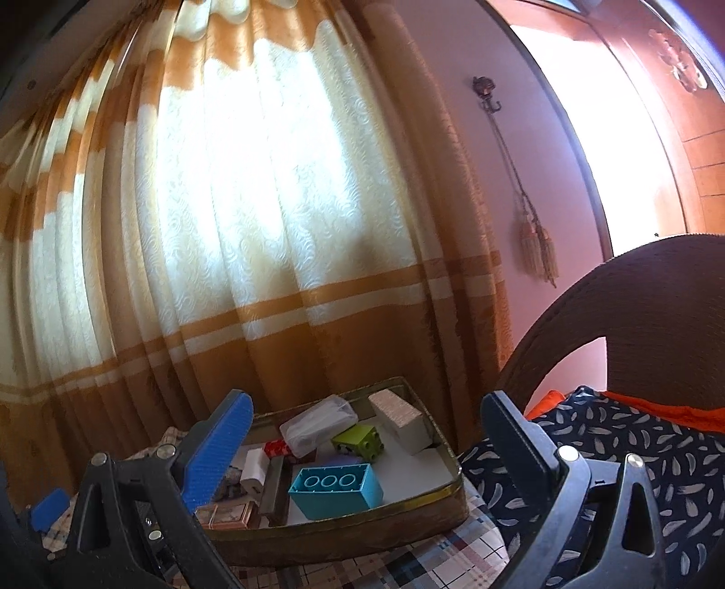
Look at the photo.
Input: Using depth, how far is pixel [157, 292] from pixel [568, 252]?
[a] 21.3 inches [b] 39.9 inches
Output: b
Input: what depth is pixel [157, 292] at
[a] 37.8 inches [b] 20.0 inches
Output: b
Input: Which one is less deep in the scene, pixel [518, 249] or pixel [325, 526]?
[a] pixel [518, 249] [b] pixel [325, 526]
Output: b
Input: I want to know how far pixel [325, 526] is from pixel [577, 299].
[a] 19.5 inches [b] 10.5 inches [c] 3.0 inches [d] 5.6 inches
Output: a
Input: Estimate the distance that separates pixel [308, 407] and pixel [166, 399].
[a] 39.4 inches [b] 19.2 inches
Output: b
